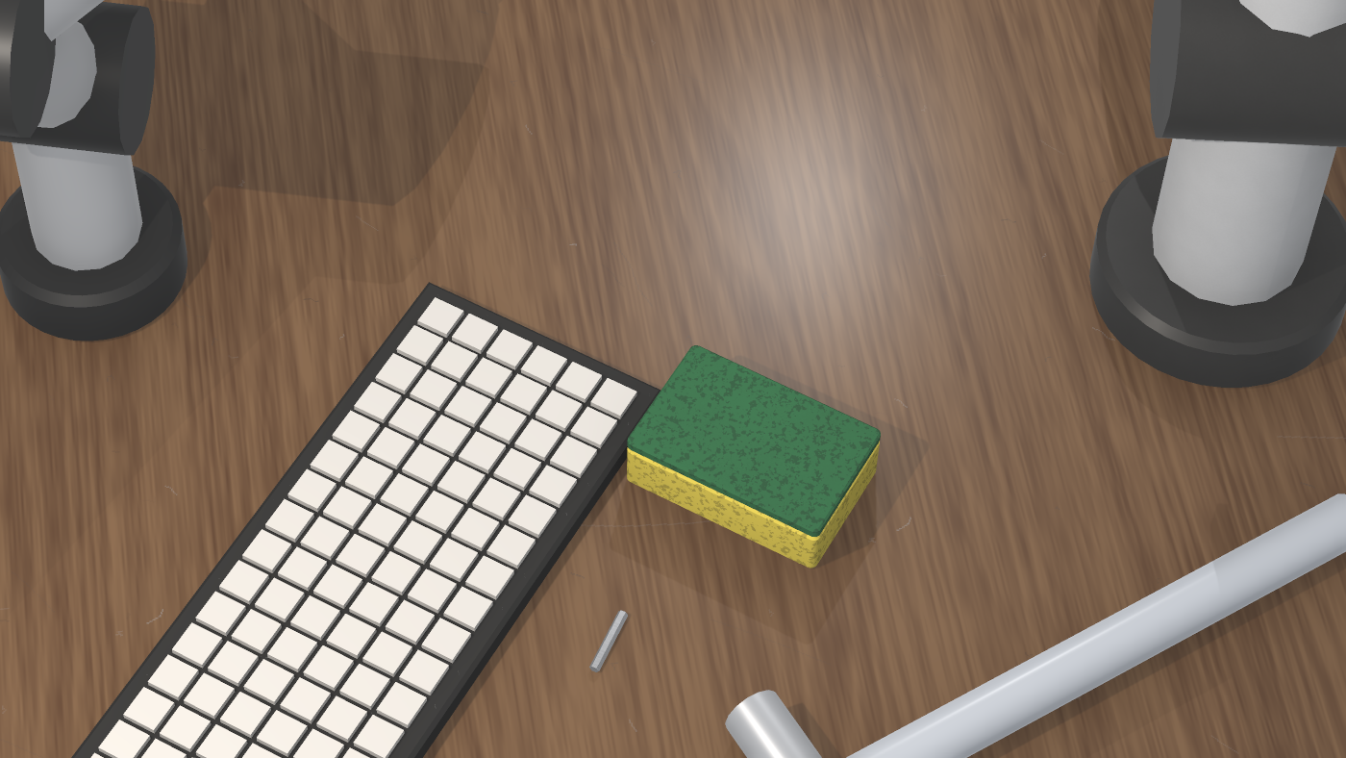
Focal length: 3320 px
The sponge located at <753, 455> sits 1.52 metres from the camera.
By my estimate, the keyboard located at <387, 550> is 1.51 metres from the camera.
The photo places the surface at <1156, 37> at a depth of 1.51 metres.
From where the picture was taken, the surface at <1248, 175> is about 1.50 metres away.
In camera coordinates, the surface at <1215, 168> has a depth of 1.51 metres.
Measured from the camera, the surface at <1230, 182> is 1.51 metres away.
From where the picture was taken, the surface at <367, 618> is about 1.49 metres away.
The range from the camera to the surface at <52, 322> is 1.58 metres.
